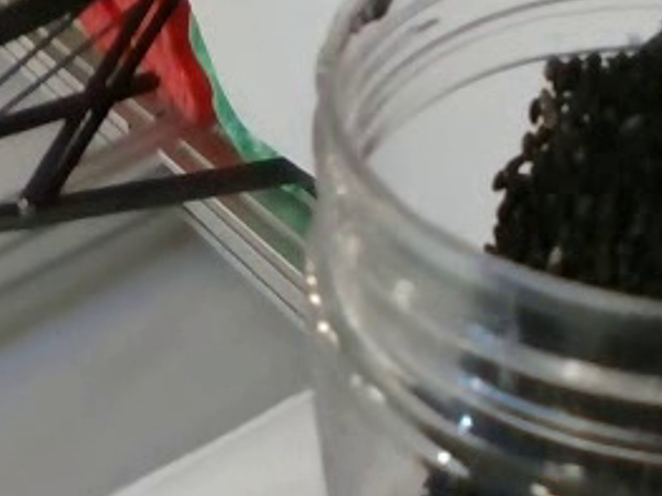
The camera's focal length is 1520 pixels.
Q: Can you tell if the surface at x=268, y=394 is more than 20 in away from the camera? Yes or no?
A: yes
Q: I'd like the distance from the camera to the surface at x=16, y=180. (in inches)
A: ~46.6 in
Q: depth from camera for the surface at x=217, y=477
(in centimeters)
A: ~89.8 cm
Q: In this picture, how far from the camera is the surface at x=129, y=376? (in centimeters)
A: ~100.2 cm
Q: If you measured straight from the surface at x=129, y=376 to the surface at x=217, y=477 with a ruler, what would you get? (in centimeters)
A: ~13.4 cm
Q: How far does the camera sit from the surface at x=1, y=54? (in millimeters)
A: ~1349 mm
